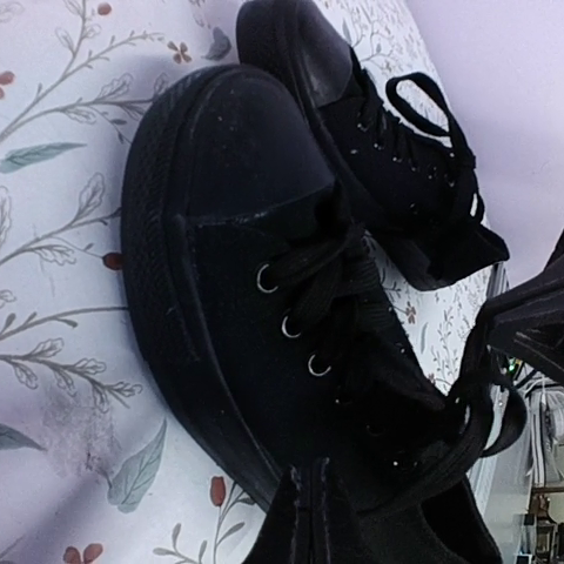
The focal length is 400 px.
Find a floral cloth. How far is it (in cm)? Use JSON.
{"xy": [69, 464], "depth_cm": 8.6}
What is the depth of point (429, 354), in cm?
30.3
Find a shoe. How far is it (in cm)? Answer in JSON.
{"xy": [275, 349], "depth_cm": 11.3}
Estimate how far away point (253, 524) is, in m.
0.13
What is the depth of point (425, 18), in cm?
60.2
